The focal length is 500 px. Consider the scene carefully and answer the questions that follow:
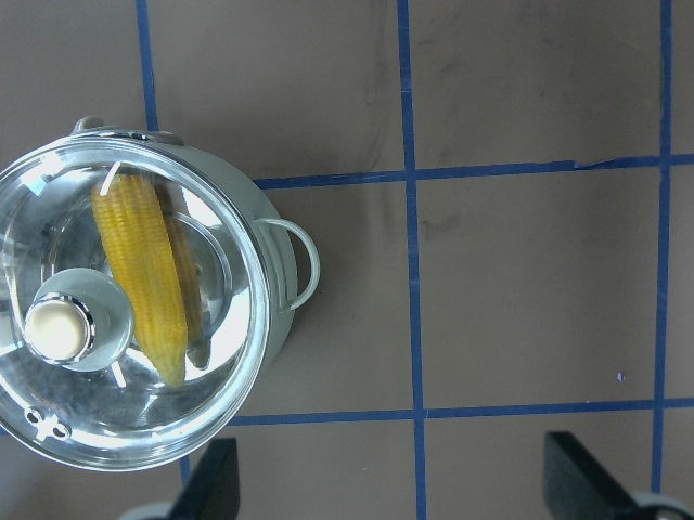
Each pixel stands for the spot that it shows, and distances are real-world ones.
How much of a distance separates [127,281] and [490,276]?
0.32 m

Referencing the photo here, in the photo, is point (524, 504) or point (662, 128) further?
point (524, 504)

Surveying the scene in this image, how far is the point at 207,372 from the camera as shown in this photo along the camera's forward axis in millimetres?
411

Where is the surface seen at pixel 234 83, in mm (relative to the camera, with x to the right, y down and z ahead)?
(-111, -162, 468)

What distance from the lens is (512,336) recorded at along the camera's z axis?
0.49m

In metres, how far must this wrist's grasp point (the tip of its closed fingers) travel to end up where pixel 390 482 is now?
0.40

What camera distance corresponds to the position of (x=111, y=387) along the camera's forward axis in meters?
0.40

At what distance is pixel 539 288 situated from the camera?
48.5cm

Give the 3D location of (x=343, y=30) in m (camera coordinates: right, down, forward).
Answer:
(-0.009, -0.207, 0.459)

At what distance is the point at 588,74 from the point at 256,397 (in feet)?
1.46

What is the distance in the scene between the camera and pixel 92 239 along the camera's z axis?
427 mm

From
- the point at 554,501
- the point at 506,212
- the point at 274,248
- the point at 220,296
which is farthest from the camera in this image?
the point at 506,212

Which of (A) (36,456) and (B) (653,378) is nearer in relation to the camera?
(B) (653,378)

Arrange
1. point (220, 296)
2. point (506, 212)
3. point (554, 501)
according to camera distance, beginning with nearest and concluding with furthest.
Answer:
1. point (554, 501)
2. point (220, 296)
3. point (506, 212)

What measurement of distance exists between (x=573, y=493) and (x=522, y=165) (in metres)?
0.39

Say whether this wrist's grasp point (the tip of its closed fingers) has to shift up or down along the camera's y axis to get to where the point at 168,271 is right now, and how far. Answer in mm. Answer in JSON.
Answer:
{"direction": "up", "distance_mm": 48}

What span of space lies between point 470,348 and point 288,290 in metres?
0.20

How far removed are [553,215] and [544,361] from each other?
5.68 inches

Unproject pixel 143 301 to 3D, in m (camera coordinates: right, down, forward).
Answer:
(-0.167, 0.036, 0.398)

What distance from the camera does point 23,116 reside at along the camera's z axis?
0.48 m

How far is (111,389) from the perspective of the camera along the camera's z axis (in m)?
0.40

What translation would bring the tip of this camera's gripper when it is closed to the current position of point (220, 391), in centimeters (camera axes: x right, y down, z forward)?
(-11.2, 4.3, 22.0)

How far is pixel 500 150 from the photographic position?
1.536 feet

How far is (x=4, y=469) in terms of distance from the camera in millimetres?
531

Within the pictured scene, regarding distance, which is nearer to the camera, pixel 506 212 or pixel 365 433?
pixel 506 212

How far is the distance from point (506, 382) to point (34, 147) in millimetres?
517

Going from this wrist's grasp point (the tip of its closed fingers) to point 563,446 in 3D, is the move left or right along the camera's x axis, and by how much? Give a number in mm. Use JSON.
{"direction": "right", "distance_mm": 45}
